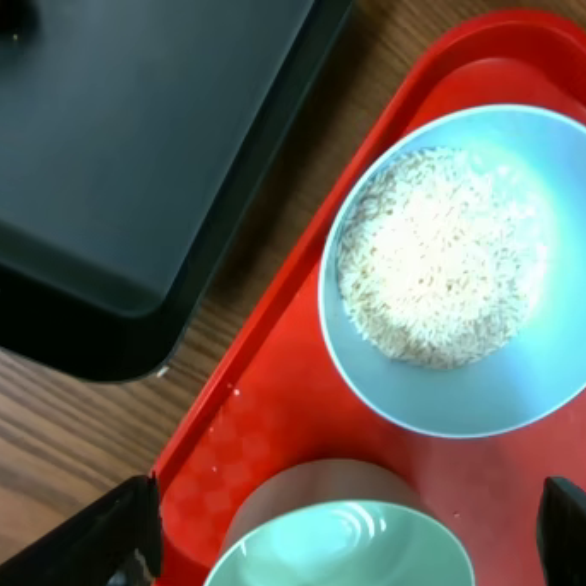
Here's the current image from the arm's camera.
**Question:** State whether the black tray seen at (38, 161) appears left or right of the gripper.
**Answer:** left

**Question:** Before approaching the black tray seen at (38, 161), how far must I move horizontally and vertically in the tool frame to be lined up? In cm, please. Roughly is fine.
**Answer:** left by 11 and up by 3

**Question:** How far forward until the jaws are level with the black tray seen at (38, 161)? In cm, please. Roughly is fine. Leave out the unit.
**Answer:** 13

